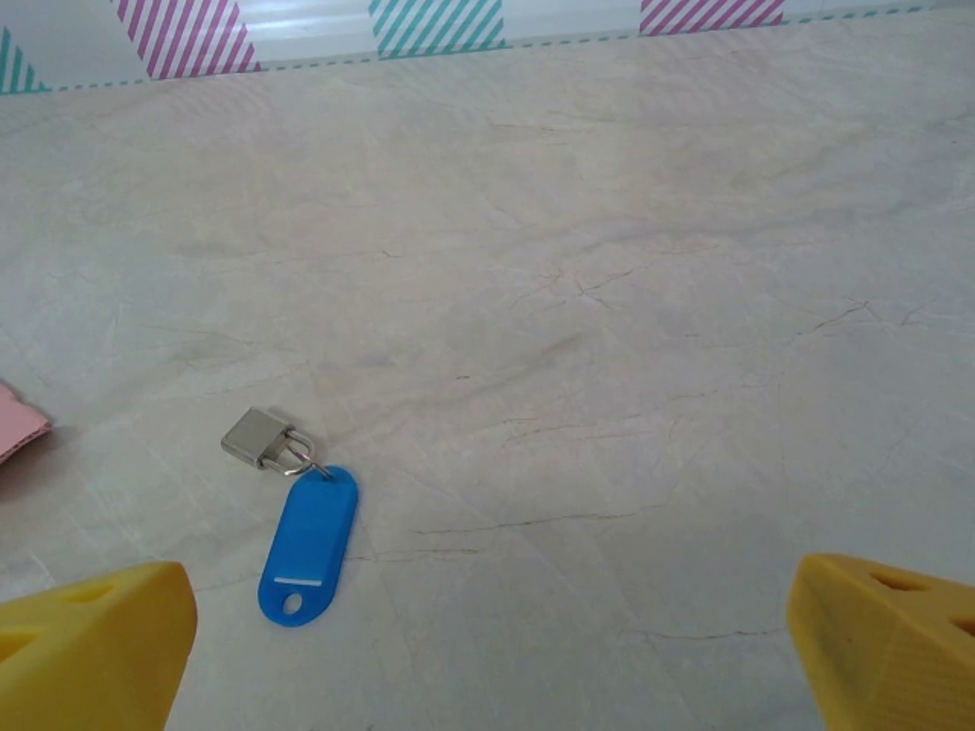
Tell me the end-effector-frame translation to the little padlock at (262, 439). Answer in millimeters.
Shift 74 mm to the left, 36 mm down and 99 mm forward.
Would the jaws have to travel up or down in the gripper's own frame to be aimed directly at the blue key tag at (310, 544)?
To aim directly at the blue key tag at (310, 544), the end effector must shift, in its own frame, down.
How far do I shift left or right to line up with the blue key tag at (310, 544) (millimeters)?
Around 51 mm to the left.
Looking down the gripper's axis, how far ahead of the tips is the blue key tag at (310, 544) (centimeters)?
That'd be 6.5 cm.
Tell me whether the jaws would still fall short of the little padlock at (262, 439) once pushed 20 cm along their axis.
No
